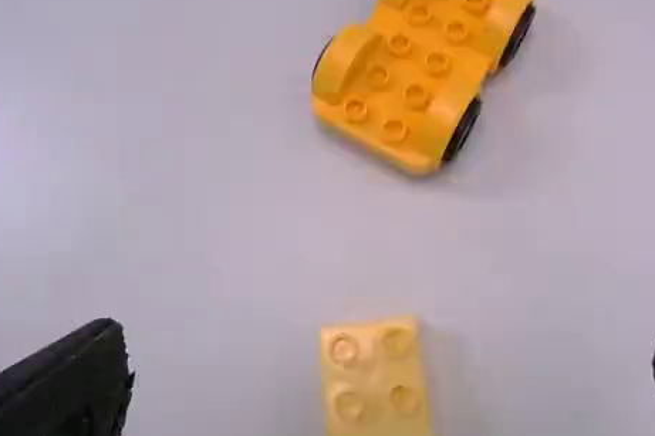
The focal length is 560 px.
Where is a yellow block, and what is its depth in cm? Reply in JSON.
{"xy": [378, 401], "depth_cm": 17.4}
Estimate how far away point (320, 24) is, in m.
0.24
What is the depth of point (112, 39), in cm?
24.2
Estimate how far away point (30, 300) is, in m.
0.20
